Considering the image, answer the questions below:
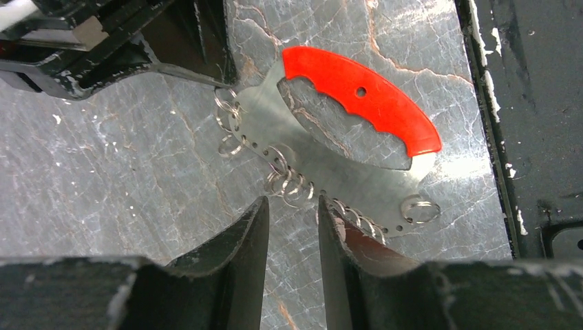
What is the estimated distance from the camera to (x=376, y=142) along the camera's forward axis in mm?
193

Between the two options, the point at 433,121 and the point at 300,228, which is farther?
the point at 300,228

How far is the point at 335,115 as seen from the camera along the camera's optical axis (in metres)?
0.199

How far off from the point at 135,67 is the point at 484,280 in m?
0.138

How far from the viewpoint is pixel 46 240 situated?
33.0 cm

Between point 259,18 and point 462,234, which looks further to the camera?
point 259,18

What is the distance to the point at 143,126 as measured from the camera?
257 mm

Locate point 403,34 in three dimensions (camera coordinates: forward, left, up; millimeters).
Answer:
(177, -68, 79)

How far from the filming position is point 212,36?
0.175 meters

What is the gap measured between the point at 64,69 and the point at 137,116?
168 mm

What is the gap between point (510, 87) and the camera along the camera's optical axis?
0.163 meters

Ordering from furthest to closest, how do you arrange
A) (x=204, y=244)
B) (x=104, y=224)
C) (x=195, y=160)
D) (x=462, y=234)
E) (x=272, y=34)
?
1. (x=104, y=224)
2. (x=195, y=160)
3. (x=272, y=34)
4. (x=462, y=234)
5. (x=204, y=244)

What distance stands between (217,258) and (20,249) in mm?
411

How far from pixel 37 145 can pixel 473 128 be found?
15.56 inches

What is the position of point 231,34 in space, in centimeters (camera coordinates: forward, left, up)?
(21.5, 4.3, 9.5)

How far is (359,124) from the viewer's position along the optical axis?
0.639 feet

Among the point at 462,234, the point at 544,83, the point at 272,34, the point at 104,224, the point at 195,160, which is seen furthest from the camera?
the point at 104,224

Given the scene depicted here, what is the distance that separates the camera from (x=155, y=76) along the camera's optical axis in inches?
9.62

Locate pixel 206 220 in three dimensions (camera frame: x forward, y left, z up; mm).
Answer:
(250, 71, -47)

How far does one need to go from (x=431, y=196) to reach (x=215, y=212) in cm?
16.4

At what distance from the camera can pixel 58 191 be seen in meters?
0.310

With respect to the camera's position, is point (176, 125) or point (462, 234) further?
point (176, 125)

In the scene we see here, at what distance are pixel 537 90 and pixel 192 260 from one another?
191 mm
